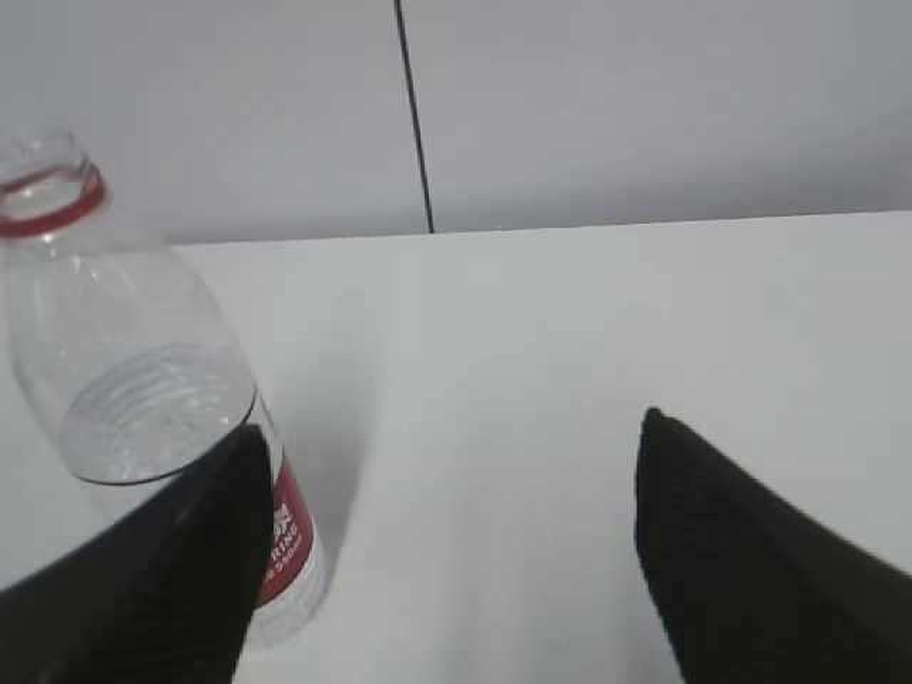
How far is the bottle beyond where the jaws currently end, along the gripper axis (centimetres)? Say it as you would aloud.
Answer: eight centimetres
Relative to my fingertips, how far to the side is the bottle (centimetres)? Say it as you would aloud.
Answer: left: nine centimetres
